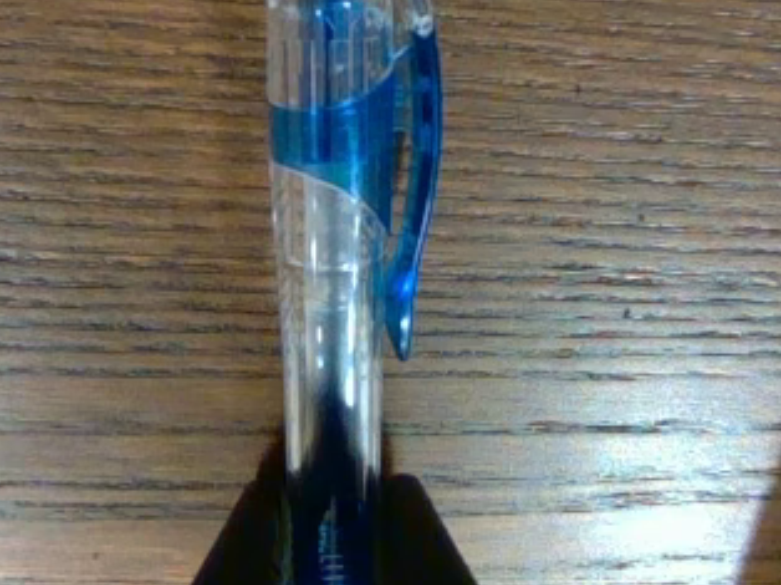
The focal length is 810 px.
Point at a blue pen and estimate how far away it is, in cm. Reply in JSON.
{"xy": [351, 33], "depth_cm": 7.5}
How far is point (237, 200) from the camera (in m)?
0.083
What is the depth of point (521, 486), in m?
0.100
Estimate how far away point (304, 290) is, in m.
0.082
